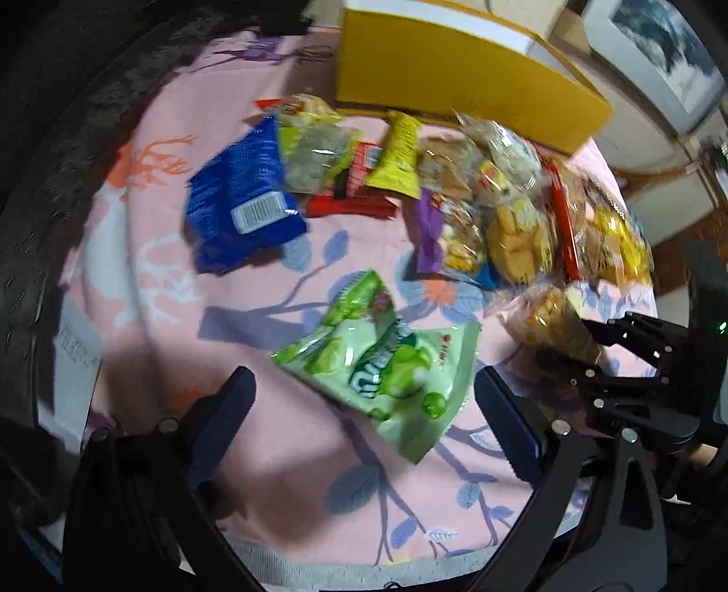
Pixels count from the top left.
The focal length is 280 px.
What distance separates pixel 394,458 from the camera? 15.4 cm
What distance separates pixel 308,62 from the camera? 28.8 cm
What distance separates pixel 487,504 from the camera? 14.5 cm
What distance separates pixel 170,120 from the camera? 22.0 cm
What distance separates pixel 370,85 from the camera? 21.2 cm
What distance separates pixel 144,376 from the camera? 14.4 cm
